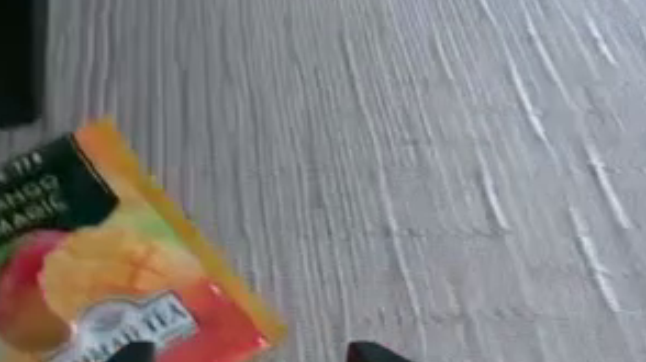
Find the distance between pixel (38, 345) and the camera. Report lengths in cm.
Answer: Approx. 14.2 cm.
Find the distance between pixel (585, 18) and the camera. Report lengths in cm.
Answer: Approx. 26.1 cm.
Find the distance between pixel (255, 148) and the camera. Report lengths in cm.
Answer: Approx. 19.6 cm.
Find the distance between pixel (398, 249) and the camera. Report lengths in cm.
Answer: Approx. 18.2 cm.
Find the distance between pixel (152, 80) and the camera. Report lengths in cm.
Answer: Approx. 20.7 cm.
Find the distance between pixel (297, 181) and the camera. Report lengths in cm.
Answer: Approx. 19.0 cm.
